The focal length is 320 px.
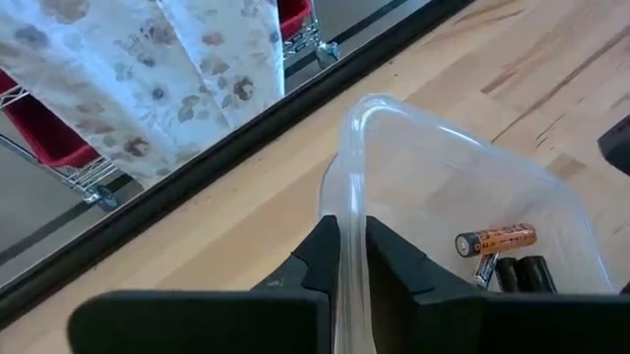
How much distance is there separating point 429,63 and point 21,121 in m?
1.28

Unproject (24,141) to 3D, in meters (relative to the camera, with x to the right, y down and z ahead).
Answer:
(-0.996, -0.131, 1.070)

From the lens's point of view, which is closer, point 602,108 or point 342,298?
point 342,298

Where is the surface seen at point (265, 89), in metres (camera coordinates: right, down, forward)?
(-0.206, -0.355, 1.260)

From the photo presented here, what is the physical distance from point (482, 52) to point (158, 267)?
36.2 cm

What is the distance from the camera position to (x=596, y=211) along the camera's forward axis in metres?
0.22

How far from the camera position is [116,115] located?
3.442 feet

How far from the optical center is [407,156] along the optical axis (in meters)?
0.20

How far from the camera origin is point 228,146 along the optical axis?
0.28m

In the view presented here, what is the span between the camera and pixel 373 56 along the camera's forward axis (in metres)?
0.32

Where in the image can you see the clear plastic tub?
[433,167]

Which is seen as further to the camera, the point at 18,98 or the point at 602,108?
the point at 18,98

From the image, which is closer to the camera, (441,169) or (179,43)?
(441,169)

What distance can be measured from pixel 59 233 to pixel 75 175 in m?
0.36

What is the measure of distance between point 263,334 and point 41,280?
12.36 inches

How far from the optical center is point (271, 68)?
1.20 metres

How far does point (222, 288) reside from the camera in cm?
23.7

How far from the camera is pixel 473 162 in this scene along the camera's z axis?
0.688 ft
